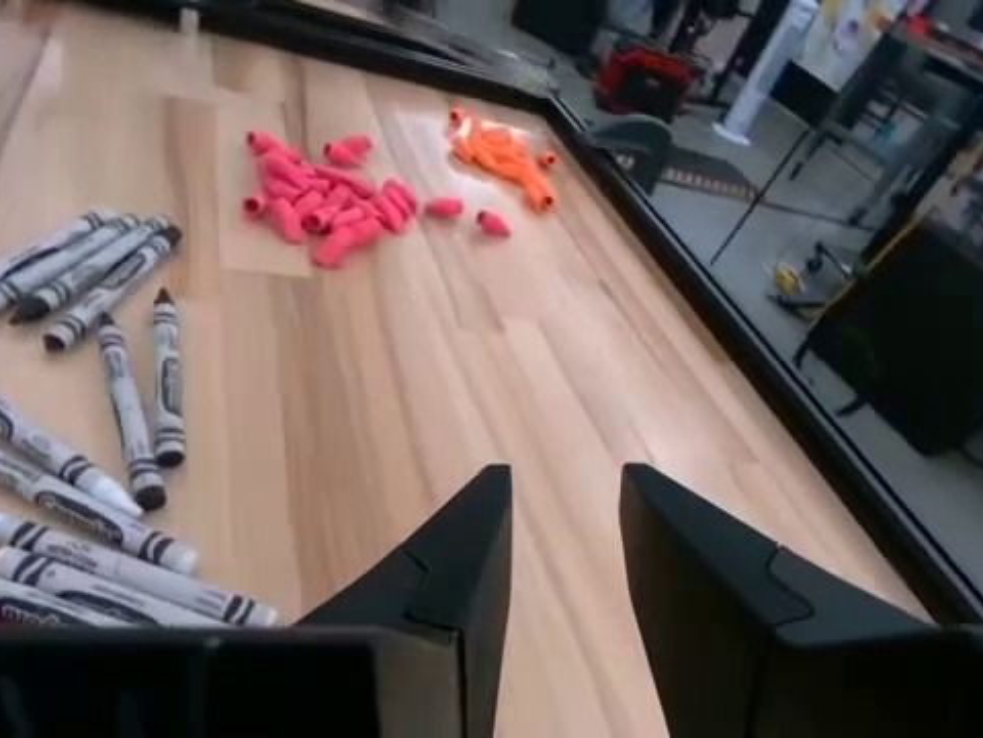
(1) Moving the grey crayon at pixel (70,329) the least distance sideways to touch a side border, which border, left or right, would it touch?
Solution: left
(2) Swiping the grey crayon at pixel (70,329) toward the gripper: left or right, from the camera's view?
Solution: right
